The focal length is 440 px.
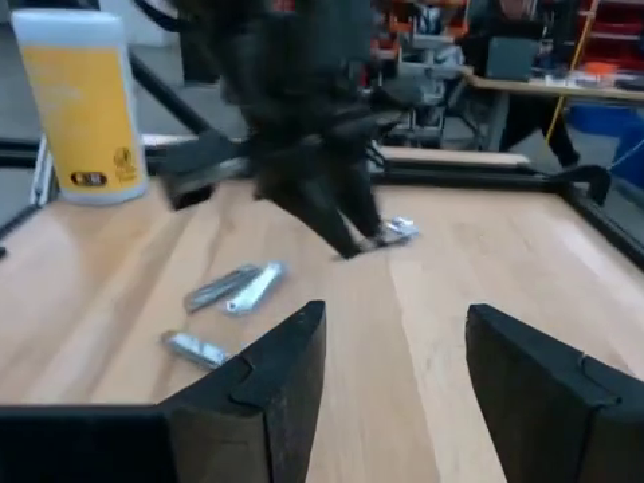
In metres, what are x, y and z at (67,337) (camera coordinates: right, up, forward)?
(-0.205, -0.078, 0.363)

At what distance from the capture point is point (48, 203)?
0.566m

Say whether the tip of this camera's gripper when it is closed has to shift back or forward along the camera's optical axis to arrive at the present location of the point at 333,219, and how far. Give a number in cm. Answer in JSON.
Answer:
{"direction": "forward", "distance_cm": 15.7}

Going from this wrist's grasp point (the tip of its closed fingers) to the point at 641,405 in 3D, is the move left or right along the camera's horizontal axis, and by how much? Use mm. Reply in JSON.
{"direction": "right", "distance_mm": 25}

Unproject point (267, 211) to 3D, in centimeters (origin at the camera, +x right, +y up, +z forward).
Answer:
(-7.0, 4.0, 57.4)

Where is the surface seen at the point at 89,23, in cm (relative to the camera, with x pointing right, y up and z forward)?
(-24.6, 23.2, 47.5)

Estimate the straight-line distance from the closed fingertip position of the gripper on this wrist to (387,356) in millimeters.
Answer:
260

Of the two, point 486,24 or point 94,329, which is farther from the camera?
point 486,24

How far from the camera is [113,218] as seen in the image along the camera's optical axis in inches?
21.22

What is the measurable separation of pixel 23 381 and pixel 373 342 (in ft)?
0.863

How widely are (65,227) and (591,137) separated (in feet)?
13.077

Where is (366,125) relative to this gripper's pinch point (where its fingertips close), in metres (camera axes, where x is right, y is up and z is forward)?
(0.011, 0.093, 0.167)

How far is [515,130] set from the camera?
2.568 m

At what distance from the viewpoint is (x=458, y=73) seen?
2.006m

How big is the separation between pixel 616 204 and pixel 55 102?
323.8 centimetres

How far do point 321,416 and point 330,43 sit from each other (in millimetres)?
238

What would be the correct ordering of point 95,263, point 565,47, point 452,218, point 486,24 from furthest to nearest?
point 565,47
point 486,24
point 452,218
point 95,263

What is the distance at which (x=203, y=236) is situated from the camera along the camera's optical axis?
511 millimetres

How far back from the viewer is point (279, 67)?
252 millimetres

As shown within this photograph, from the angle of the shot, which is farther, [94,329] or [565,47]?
[565,47]

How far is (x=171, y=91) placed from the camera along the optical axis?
60.2 centimetres

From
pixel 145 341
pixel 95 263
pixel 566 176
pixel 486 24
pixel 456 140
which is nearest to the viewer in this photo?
pixel 145 341

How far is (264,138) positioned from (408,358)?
0.212 meters

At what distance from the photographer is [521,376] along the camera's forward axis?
2.90 inches

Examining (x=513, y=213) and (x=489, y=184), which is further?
(x=489, y=184)

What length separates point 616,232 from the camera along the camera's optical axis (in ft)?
1.745

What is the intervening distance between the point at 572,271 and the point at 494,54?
178.5 centimetres
